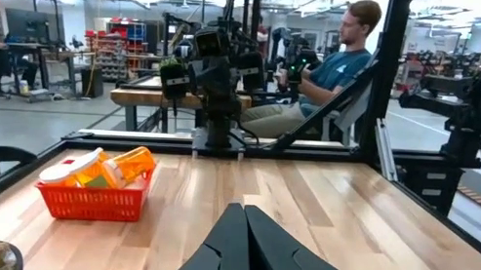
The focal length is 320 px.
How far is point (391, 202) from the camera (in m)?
0.568
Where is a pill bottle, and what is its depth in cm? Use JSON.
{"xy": [56, 175], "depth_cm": 43.1}
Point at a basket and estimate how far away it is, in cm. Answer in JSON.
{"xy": [89, 204], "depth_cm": 44.6}
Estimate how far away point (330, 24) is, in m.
4.134
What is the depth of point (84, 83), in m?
5.147
